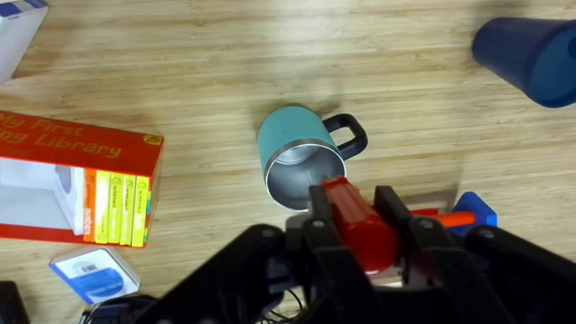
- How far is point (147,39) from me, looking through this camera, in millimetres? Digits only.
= 388
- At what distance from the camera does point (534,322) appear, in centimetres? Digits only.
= 10.6
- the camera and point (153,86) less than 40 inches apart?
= Yes.
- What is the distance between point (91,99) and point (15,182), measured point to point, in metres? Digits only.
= 0.157
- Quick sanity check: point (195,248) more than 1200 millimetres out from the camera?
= No.
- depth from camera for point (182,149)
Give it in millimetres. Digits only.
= 464
